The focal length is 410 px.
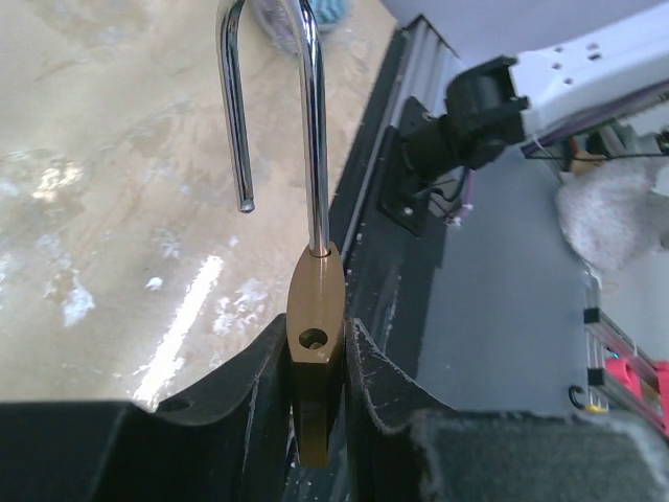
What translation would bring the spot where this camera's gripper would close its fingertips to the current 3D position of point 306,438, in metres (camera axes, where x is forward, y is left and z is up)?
(-0.023, 0.002, -0.033)

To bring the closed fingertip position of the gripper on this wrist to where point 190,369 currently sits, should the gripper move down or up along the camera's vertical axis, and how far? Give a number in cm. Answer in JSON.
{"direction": "down", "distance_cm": 5.5}

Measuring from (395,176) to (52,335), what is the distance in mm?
358

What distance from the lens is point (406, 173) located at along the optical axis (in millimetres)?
484

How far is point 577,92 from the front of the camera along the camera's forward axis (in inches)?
14.43

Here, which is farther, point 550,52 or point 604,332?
point 604,332

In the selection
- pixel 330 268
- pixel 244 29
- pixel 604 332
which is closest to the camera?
pixel 330 268

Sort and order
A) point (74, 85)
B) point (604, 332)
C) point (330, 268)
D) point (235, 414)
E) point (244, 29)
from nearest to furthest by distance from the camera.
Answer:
point (235, 414), point (330, 268), point (74, 85), point (244, 29), point (604, 332)

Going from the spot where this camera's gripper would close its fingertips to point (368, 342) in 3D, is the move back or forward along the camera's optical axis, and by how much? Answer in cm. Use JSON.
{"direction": "back", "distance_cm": 3.7}

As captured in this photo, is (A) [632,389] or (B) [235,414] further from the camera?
(A) [632,389]

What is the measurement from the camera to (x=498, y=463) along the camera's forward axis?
31mm

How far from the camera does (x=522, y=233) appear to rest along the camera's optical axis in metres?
0.654

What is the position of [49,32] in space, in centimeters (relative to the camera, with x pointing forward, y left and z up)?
(27.9, 20.1, 15.3)

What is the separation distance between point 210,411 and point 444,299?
17.11 inches

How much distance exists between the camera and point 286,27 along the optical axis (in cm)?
40.0

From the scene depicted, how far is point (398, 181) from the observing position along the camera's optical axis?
0.471 metres

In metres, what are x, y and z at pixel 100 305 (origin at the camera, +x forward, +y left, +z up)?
(0.254, 0.151, -0.032)

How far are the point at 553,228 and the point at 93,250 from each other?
735 millimetres

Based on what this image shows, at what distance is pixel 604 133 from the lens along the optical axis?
3.679 ft

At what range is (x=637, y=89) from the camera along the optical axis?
1.211 ft

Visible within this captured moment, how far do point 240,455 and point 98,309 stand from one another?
0.758 feet

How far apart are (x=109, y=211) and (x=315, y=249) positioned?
20.3 centimetres

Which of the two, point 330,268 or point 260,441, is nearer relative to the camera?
point 260,441

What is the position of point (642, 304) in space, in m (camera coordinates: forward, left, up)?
(2.201, -1.646, -0.276)

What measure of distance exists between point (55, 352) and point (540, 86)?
1.420 ft

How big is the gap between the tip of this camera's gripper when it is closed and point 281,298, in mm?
198

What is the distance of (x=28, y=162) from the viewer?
25.0 cm
